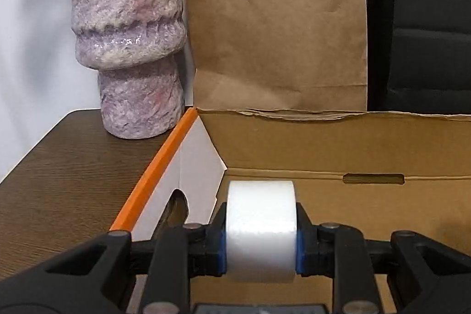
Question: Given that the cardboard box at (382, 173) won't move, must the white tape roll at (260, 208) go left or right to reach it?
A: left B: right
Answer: B

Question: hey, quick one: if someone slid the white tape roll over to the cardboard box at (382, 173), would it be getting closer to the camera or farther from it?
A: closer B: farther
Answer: B

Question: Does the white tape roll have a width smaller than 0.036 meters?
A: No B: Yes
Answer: B

